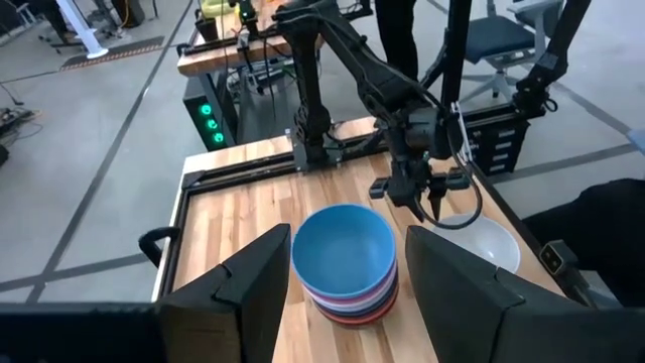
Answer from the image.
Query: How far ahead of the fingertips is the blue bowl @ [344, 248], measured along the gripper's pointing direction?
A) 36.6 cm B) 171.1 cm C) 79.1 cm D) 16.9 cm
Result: A
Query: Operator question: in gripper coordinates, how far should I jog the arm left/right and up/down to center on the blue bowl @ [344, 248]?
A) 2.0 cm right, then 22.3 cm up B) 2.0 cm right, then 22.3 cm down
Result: B
